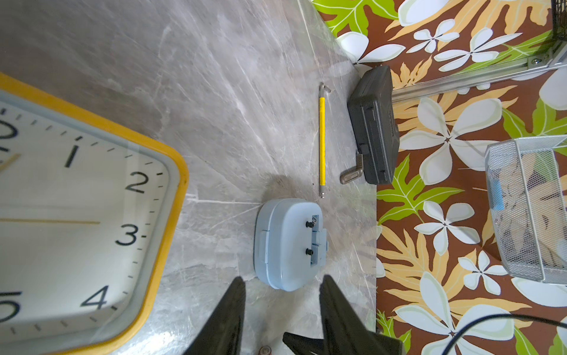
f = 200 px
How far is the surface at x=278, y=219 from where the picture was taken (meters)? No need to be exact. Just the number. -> 0.20
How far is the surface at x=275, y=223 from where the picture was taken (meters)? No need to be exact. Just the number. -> 0.20
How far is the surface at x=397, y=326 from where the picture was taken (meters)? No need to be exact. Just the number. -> 0.63
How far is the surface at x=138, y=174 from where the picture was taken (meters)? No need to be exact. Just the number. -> 0.11
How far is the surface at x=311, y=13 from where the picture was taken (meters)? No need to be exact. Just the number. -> 0.33
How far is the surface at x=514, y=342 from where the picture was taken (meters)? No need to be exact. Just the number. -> 0.48
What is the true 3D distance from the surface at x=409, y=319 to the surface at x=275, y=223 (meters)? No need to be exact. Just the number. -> 0.68
